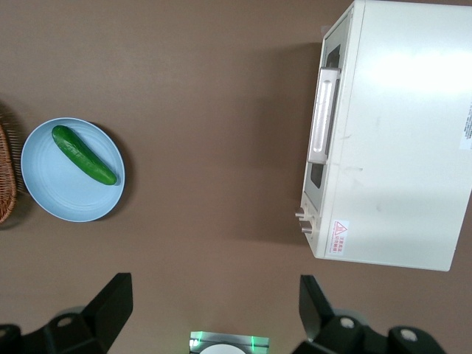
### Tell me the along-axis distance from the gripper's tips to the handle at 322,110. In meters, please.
0.259 meters.

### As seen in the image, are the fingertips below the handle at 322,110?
Yes.

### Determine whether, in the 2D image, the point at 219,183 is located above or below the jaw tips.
Above.

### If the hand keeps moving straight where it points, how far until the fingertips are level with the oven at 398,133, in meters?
0.239 meters.

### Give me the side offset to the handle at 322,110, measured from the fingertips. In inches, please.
Right 4.9 inches.

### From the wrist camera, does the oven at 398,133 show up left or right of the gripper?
Right.

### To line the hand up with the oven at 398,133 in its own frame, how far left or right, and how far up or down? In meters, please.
Right 0.223 meters and up 0.083 meters.

